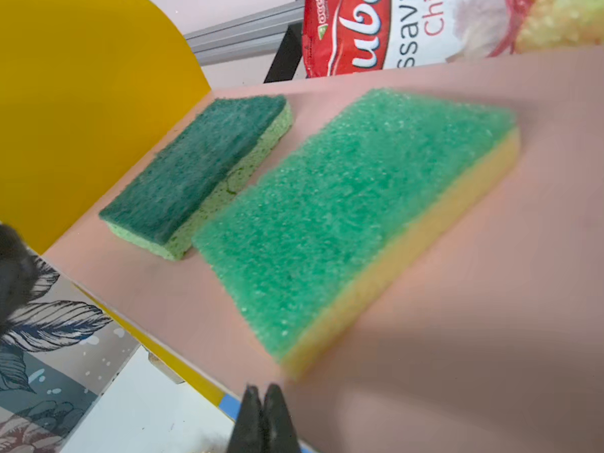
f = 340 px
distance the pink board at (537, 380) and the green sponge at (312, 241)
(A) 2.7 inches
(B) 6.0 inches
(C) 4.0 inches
A
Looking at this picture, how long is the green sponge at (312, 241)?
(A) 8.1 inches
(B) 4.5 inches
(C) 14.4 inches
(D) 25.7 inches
B
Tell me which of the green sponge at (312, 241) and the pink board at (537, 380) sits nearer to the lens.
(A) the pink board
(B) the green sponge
A
